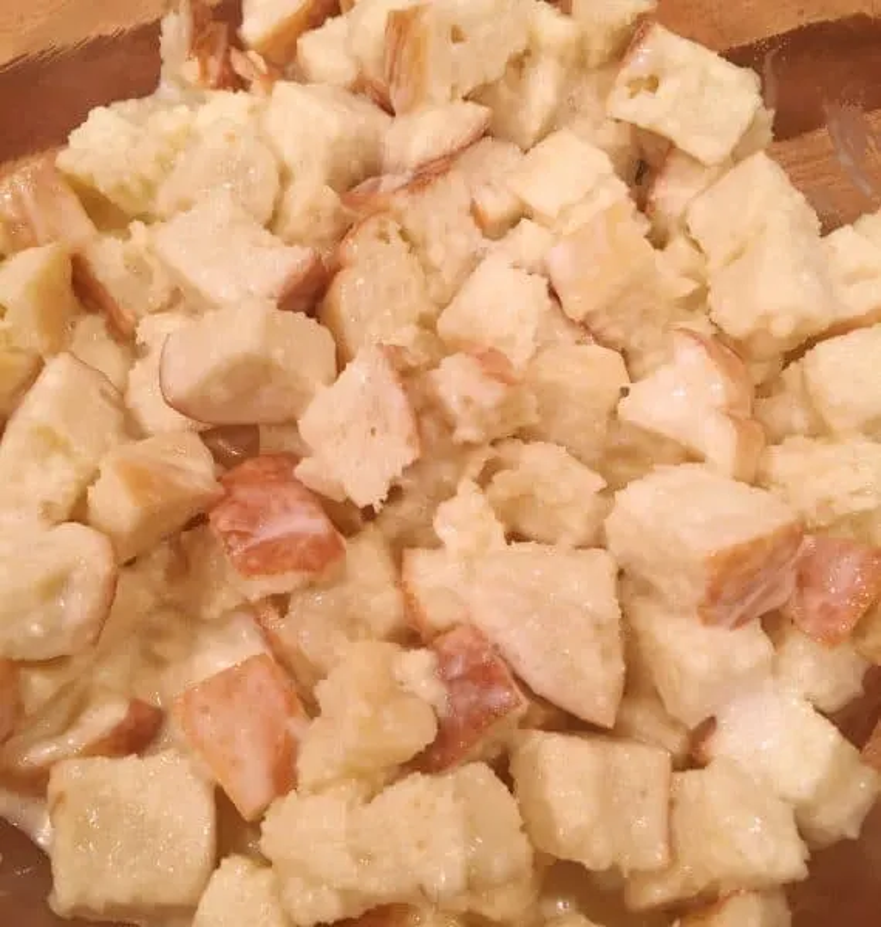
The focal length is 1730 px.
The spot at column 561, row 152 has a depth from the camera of 362 millimetres.
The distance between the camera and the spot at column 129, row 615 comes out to 325 millimetres.
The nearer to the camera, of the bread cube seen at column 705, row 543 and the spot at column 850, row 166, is the bread cube seen at column 705, row 543.
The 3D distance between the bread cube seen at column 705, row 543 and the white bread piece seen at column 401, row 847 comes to 75 millimetres.
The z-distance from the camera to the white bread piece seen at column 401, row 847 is 288 millimetres.
